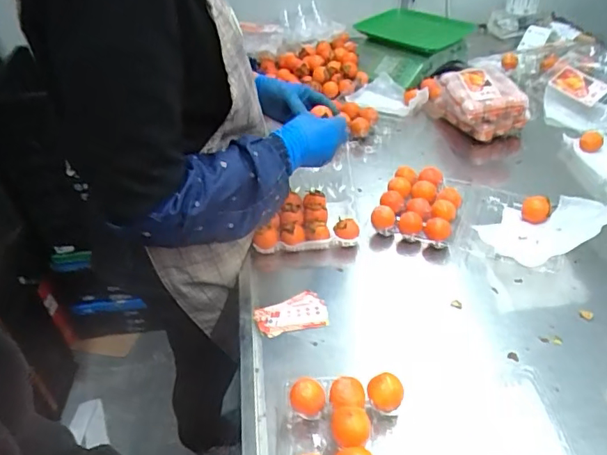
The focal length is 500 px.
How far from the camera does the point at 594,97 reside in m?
1.14

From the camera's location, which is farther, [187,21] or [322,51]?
[322,51]

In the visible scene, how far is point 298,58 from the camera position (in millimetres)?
1336

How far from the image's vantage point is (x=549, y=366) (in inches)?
25.91

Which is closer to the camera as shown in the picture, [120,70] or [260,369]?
[120,70]

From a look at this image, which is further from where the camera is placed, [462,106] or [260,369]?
[462,106]

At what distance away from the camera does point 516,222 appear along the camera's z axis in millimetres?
891

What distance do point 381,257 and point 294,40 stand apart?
81.5 cm

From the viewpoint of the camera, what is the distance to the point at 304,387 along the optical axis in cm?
59.9

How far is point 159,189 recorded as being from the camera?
0.58 m

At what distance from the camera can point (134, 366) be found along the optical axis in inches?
66.26

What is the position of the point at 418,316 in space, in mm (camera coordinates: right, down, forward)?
(191, 148, 833)

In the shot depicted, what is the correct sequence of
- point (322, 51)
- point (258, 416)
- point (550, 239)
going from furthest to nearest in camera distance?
point (322, 51) > point (550, 239) > point (258, 416)

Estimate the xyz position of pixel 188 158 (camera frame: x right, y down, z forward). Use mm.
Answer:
(-145, -87, 632)

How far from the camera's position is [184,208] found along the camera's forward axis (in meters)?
0.60

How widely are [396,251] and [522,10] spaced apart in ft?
3.81

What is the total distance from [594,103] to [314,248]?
765mm

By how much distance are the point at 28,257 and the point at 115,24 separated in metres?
1.20

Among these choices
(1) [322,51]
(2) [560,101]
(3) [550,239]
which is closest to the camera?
(3) [550,239]

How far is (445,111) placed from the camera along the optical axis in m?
1.18

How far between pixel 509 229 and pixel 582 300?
0.16 m

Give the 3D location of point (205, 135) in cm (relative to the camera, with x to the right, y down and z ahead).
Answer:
(-13.1, -12.3, 66.9)

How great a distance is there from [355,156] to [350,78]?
310mm
